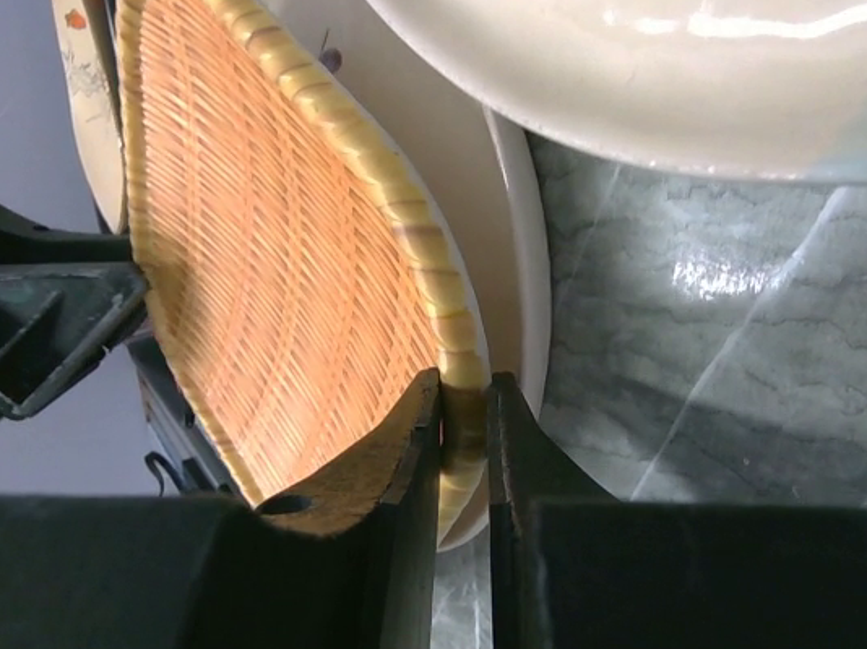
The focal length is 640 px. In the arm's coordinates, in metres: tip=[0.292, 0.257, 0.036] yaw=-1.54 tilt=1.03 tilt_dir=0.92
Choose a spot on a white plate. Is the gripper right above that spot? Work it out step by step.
White plate: pixel (471, 156)
Spot straight below the gripper: (545, 361)
Offset right in the picture ~ -0.020 m
Offset up in the picture ~ 0.051 m
Picture right, in the arm's axes = (cos(yaw), sin(yaw)) = (cos(-1.54), sin(-1.54)) = (0.031, -1.000)
Picture up, in the arm's axes = (-sin(yaw), cos(yaw)) = (1.000, 0.031)
Move = offset right * picture right + offset up * picture up = -0.020 * (0.031, -1.000) + 0.051 * (1.000, 0.031) = (0.050, 0.022) m
Goal = tip + move = (0.292, 0.257) + (0.050, 0.022) = (0.342, 0.279) m
Length of the move = sqrt(0.050**2 + 0.022**2) = 0.055 m
Lined up (within 0.02 m)? 0.055 >= 0.02, so no
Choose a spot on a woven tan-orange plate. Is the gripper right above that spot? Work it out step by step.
Woven tan-orange plate: pixel (299, 260)
Spot straight below the gripper: (545, 361)
Offset right in the picture ~ -0.090 m
Offset up in the picture ~ 0.014 m
Picture right, in the arm's axes = (cos(yaw), sin(yaw)) = (cos(-1.54), sin(-1.54)) = (0.031, -1.000)
Picture up, in the arm's axes = (-sin(yaw), cos(yaw)) = (1.000, 0.031)
Move = offset right * picture right + offset up * picture up = -0.090 * (0.031, -1.000) + 0.014 * (1.000, 0.031) = (0.011, 0.090) m
Goal = tip + move = (0.292, 0.257) + (0.011, 0.090) = (0.303, 0.347) m
Length of the move = sqrt(0.011**2 + 0.090**2) = 0.091 m
Lined up (within 0.02 m)? 0.091 >= 0.02, so no
